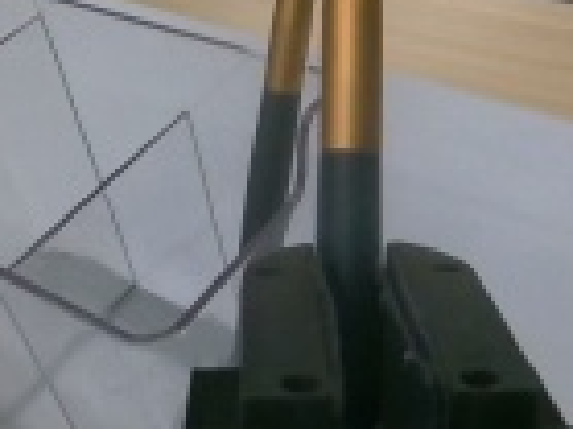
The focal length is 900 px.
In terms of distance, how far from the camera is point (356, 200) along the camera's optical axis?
0.306ft

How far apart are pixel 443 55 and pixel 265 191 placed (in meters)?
0.228

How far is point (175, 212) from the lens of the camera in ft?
0.680

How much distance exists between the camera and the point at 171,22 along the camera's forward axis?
0.391 meters

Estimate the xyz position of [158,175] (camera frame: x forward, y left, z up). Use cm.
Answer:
(19.8, 2.8, 0.8)

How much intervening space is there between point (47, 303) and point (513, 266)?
0.149 m

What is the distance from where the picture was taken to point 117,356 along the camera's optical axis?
154 millimetres

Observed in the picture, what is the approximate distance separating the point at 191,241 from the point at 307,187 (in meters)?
0.053

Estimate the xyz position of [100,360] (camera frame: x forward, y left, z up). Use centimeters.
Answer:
(16.0, 3.4, -2.7)

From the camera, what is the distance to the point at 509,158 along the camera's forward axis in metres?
0.294

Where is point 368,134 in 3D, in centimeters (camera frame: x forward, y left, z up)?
(9.6, -0.9, 0.8)

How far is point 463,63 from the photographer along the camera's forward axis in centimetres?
37.5

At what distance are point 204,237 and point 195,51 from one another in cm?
5.1

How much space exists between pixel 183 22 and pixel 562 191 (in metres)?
0.186

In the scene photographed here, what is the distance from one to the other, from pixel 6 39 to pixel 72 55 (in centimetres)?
1.6

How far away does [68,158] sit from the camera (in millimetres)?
234

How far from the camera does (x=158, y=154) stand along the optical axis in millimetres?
195

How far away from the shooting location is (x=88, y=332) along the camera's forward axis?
0.155 meters
